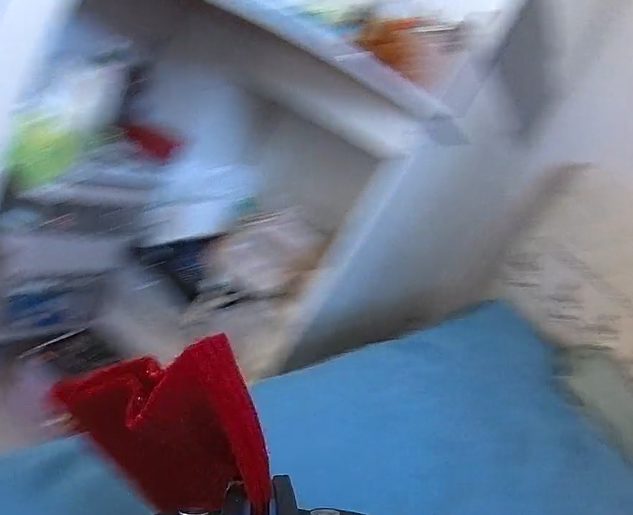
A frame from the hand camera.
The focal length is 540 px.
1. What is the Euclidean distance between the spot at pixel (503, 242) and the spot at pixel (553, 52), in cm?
Just about 63.4 cm.
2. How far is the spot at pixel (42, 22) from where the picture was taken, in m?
Looks like 0.650 m.
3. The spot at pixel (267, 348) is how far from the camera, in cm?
87.9 cm or so.
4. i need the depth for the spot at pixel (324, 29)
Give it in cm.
It's roughly 78.9 cm from the lens.
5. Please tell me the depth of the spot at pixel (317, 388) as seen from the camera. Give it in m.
The camera is 0.441 m from the spot at pixel (317, 388).
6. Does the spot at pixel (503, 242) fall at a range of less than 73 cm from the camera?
No
